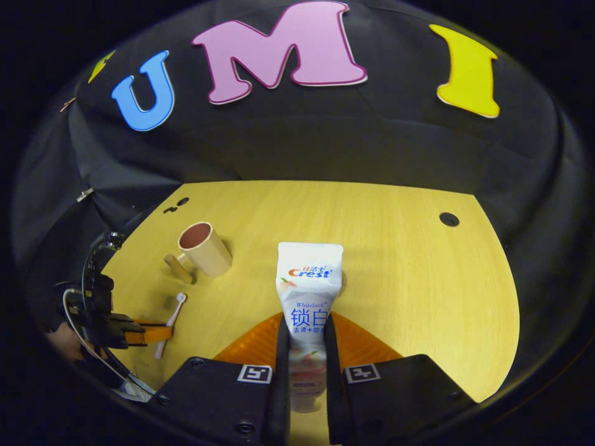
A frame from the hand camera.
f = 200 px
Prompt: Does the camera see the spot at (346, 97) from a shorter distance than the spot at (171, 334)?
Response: No

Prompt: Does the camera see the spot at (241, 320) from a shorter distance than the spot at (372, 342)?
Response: No

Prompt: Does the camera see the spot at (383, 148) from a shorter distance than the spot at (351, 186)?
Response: Yes

